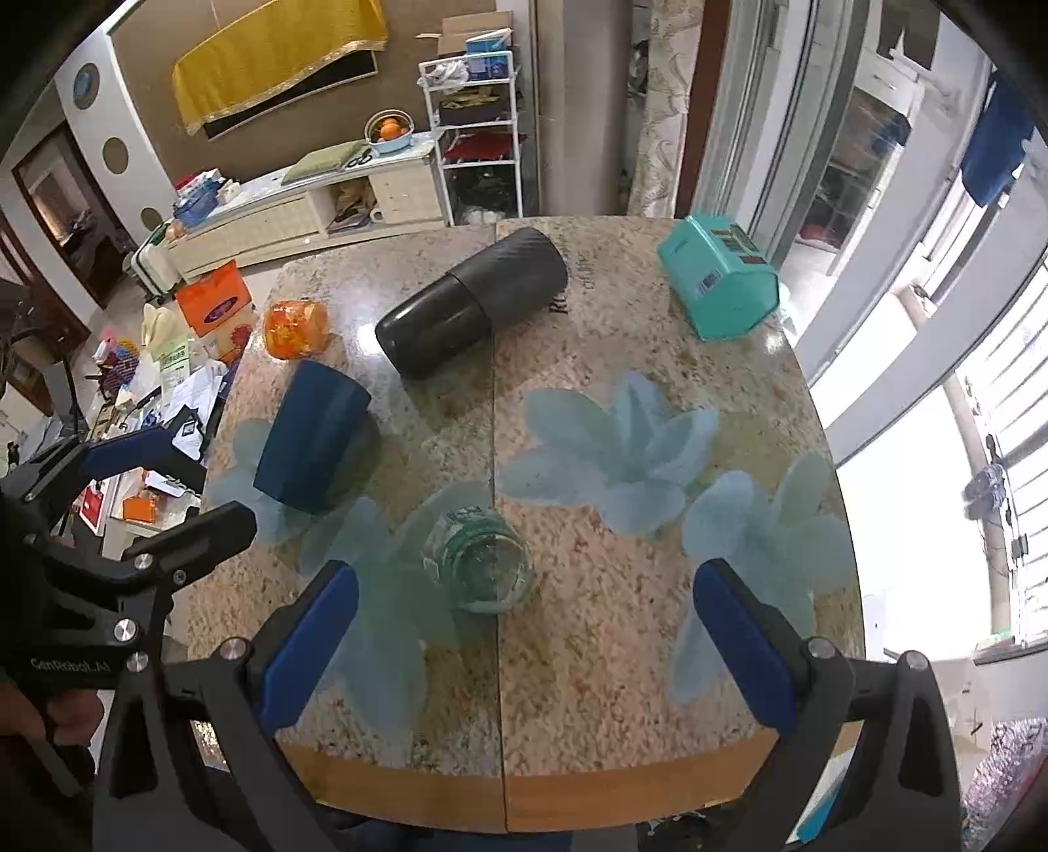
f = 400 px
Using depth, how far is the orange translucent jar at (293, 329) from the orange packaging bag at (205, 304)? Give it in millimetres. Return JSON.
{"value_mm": 602}
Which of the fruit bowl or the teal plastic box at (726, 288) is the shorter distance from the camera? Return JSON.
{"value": "teal plastic box"}
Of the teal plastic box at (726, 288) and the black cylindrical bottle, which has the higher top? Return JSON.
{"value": "teal plastic box"}
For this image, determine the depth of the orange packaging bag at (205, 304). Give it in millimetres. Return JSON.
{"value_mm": 642}
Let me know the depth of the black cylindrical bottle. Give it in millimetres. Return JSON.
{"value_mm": 332}
